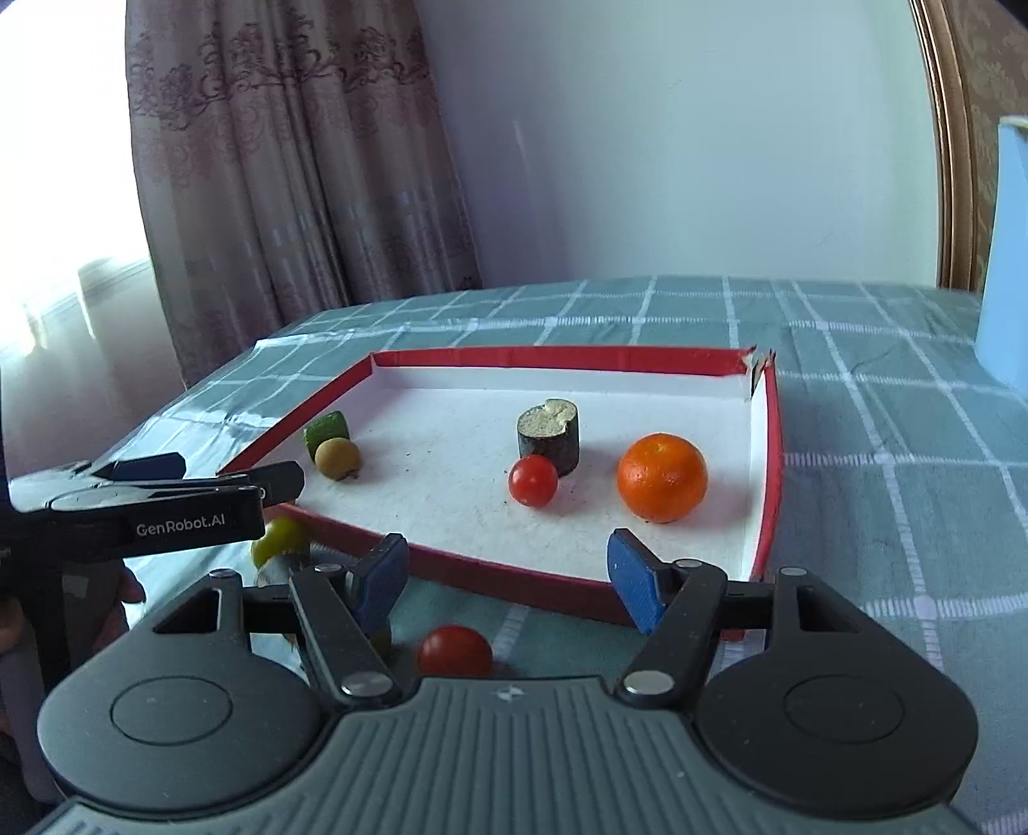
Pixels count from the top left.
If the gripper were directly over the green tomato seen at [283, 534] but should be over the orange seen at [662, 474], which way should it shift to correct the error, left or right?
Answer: right
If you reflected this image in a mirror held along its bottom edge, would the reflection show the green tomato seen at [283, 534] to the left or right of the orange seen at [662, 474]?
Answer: left
